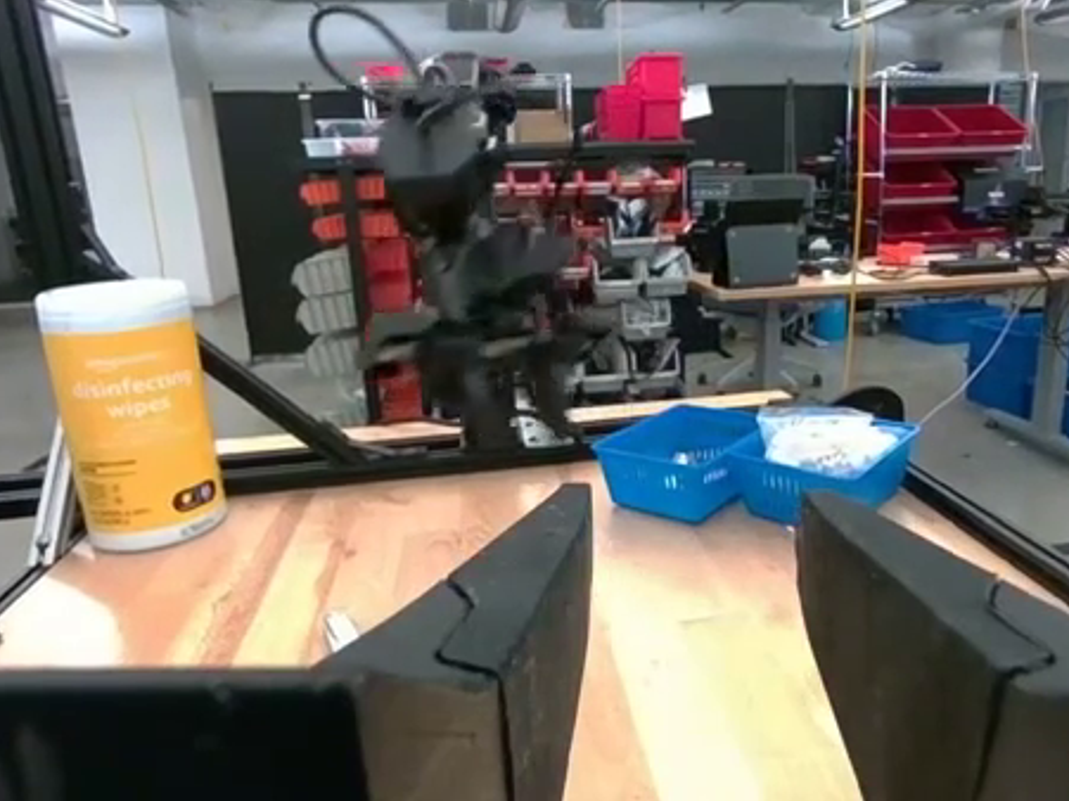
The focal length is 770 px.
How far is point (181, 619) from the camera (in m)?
0.523
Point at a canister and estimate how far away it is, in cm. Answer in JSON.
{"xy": [129, 415], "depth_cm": 59.8}
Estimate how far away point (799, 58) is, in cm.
523.4
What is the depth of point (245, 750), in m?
0.036
